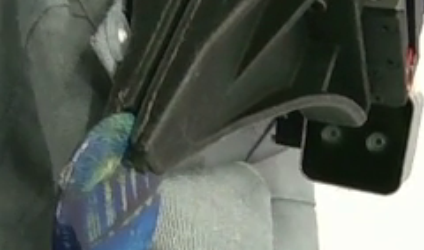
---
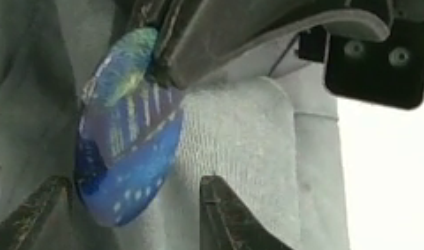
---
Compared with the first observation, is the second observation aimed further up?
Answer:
no
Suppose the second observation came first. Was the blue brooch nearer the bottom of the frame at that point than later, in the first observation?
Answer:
no
